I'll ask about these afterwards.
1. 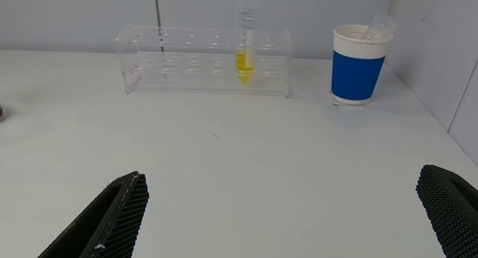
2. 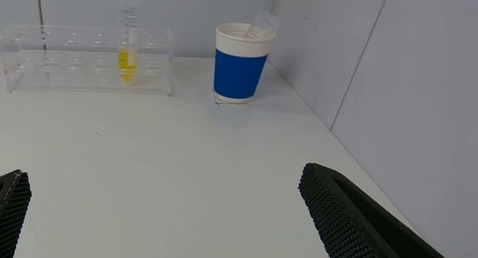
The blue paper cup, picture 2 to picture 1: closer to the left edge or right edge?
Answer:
right edge
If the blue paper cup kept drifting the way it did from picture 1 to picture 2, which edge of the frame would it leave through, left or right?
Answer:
left
